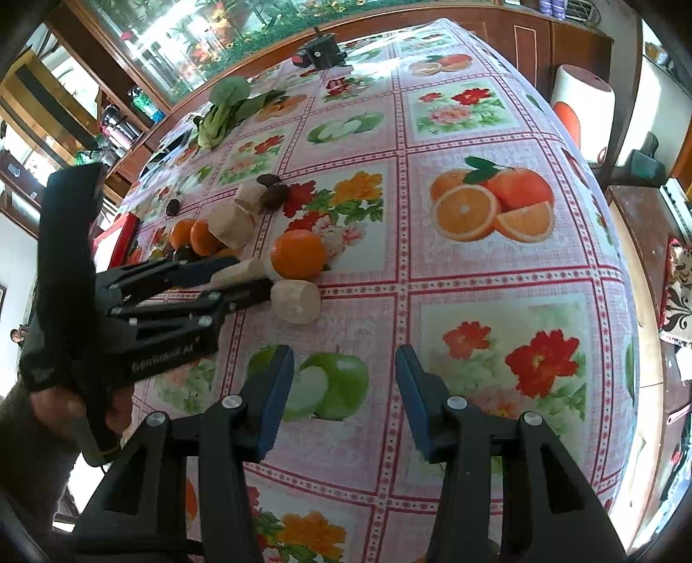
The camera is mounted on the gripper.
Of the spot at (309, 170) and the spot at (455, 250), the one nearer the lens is the spot at (455, 250).
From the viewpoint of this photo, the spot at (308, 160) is 240 mm away.
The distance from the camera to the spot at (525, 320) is 116 mm.
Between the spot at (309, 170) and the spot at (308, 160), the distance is 16 mm.
